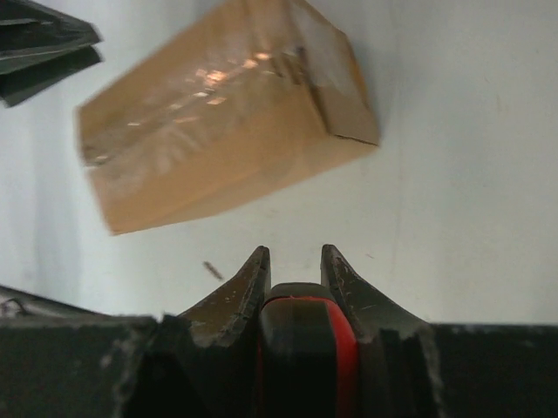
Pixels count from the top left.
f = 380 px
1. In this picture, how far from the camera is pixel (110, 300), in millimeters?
~464 millimeters
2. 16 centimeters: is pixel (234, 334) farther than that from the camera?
no
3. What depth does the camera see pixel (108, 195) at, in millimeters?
~260 millimeters
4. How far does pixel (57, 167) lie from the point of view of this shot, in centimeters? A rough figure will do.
~49 centimeters
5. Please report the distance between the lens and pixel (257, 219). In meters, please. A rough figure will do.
~0.35 meters
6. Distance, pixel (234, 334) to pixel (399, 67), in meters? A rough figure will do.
~0.27 meters
